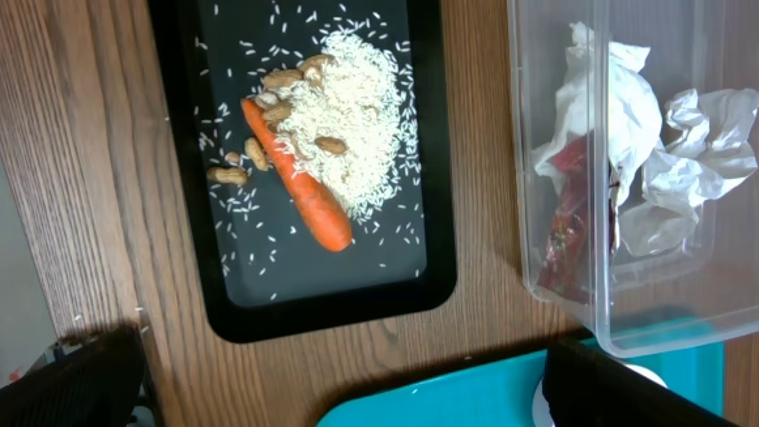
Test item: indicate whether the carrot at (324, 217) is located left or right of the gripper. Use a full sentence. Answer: In the photo, the carrot at (324, 217) is found to the left of the gripper.
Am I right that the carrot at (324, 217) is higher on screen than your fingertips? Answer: Yes.
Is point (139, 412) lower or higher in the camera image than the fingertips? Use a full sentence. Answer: Point (139, 412) is lower in the camera image.
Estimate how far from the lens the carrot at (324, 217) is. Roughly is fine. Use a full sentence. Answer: The estimated depth of the carrot at (324, 217) from the camera is 31 cm.
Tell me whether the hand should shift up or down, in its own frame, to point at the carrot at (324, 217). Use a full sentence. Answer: In the tool frame, the vertical direction toward the carrot at (324, 217) is down.
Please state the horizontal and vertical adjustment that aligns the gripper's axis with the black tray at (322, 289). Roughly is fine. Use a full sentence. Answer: The sideways and vertical offset from the gripper's axis to the black tray at (322, 289) is 2 cm to the left and 14 cm down.
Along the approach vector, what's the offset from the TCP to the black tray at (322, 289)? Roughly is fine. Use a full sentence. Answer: The fingertips would come level with the black tray at (322, 289) after a forward move of 21 cm.
